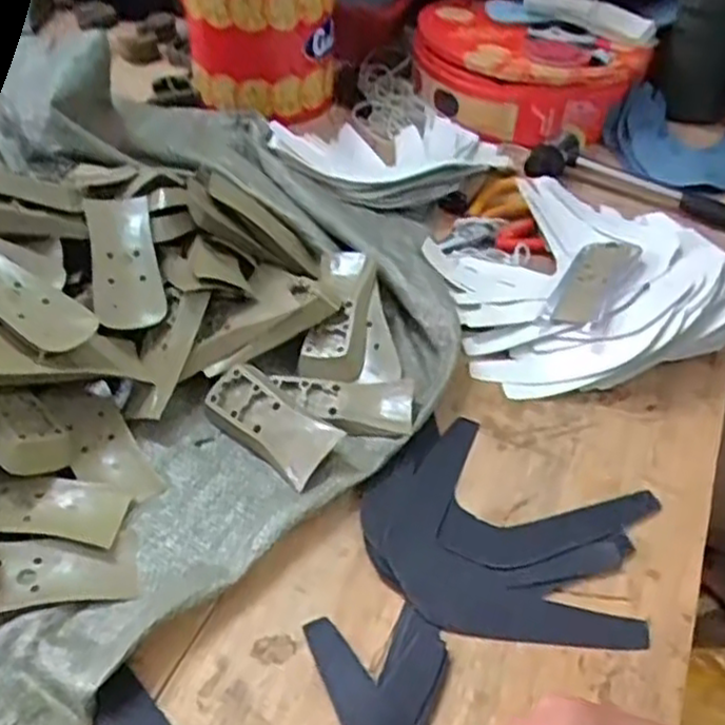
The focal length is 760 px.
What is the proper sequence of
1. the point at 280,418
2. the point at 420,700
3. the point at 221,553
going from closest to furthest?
the point at 420,700 → the point at 221,553 → the point at 280,418

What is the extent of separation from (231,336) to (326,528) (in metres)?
0.147

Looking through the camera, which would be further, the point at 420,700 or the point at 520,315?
the point at 520,315

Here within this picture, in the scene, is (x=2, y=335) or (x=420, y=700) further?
(x=2, y=335)

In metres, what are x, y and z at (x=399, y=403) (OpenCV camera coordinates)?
(0.024, 0.026, 0.484)

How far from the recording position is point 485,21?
819 mm

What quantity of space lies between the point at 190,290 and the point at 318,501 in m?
0.169

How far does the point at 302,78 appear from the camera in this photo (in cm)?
76.5

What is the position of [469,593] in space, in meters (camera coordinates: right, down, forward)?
(0.058, 0.125, 0.412)

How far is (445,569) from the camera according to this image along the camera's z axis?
42.0 cm

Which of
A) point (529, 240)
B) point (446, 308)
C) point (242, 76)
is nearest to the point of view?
point (446, 308)

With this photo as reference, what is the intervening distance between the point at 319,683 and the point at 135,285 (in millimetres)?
282

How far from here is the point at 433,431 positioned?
1.623ft

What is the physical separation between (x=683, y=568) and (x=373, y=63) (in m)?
0.650

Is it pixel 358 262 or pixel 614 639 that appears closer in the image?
pixel 614 639

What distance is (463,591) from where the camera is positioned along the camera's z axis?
41.2cm

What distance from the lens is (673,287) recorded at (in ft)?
1.759

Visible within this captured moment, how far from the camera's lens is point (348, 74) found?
825mm

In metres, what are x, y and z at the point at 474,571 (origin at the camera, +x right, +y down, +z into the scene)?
(0.062, 0.115, 0.421)

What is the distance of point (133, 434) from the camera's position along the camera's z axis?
479 mm

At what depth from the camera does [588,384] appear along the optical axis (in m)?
0.517

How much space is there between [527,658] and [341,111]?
58.3 cm

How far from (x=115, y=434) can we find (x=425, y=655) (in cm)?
23.0
